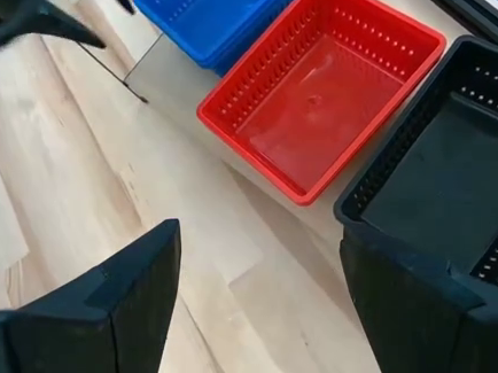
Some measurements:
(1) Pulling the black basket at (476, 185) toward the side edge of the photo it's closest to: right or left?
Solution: right
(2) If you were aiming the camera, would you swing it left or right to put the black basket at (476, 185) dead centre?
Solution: right
